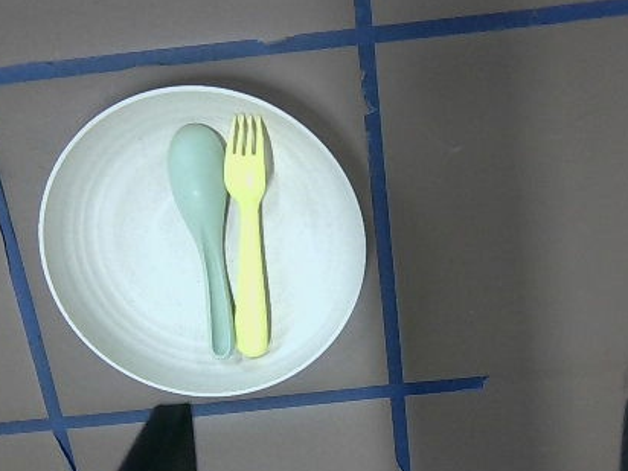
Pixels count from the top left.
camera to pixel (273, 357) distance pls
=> Approx. 18.7 inches.
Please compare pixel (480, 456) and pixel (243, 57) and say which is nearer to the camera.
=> Pixel (243, 57).
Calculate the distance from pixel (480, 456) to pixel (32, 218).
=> Approx. 13.6 inches.
